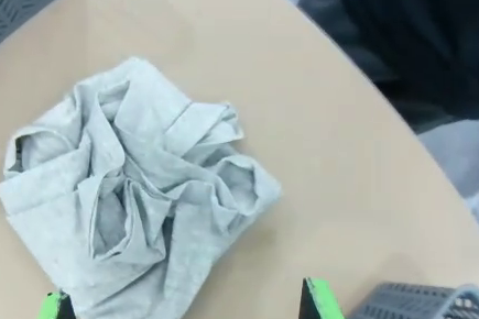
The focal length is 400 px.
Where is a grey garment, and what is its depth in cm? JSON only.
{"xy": [127, 189], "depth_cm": 30.6}
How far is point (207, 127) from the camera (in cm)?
34.1
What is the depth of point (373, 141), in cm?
37.6
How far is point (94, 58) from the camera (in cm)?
36.4
